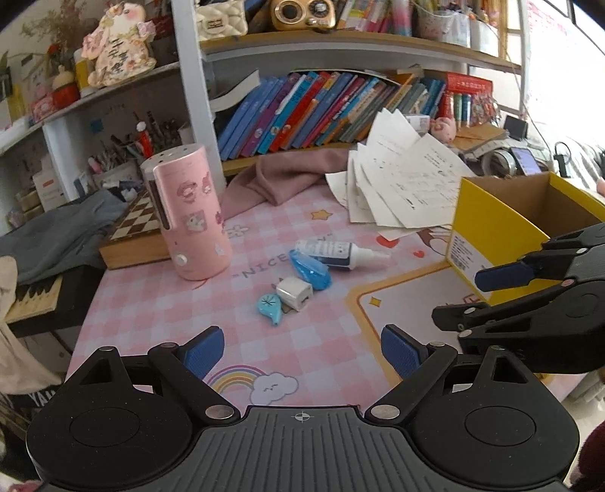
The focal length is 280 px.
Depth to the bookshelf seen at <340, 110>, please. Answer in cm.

62.4 centimeters

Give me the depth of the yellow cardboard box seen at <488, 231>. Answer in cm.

25.9 centimeters

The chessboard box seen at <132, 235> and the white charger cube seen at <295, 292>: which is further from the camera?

the chessboard box

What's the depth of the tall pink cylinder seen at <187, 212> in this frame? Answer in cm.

30.3 centimeters

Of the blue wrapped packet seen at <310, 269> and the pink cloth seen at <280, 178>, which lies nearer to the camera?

the blue wrapped packet

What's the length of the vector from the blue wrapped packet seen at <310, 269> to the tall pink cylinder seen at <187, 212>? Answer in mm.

155 millimeters

